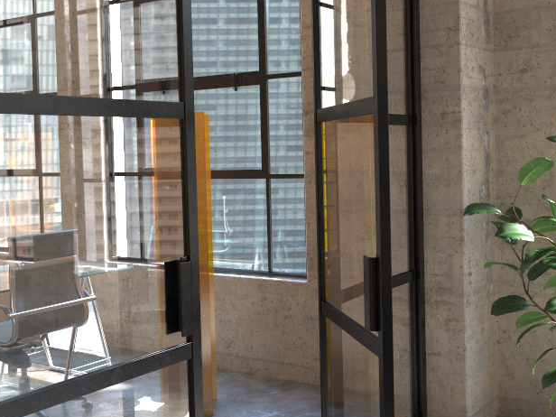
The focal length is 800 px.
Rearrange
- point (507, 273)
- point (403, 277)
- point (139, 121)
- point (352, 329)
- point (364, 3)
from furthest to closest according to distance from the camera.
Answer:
1. point (507, 273)
2. point (403, 277)
3. point (352, 329)
4. point (364, 3)
5. point (139, 121)

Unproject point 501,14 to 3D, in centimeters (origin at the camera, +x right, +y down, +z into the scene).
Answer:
(114, -99, 410)

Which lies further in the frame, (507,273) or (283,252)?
(283,252)

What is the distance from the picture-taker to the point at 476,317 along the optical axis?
3981 millimetres

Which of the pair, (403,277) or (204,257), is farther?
(204,257)

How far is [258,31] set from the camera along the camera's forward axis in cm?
502

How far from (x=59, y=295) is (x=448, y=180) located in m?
2.27

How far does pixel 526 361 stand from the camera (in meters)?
4.16

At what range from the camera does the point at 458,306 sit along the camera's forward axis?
3.88 m

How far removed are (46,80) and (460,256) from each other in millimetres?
2398

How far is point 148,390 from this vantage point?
2393 millimetres

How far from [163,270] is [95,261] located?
0.94 feet

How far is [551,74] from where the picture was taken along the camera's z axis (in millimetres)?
3981

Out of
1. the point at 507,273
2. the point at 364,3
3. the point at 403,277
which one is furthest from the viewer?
the point at 507,273

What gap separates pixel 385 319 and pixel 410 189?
5.09ft

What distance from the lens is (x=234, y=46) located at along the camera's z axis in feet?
16.9

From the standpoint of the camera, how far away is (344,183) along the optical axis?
283 centimetres

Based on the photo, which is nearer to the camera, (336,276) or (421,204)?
(336,276)

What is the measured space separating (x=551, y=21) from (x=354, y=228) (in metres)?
1.92

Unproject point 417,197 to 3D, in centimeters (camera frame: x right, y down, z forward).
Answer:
(68, -6, 390)

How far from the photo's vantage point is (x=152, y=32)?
2.37m

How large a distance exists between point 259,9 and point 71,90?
3.06 metres

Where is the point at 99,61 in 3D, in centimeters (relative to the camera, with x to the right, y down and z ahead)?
(-49, -41, 220)
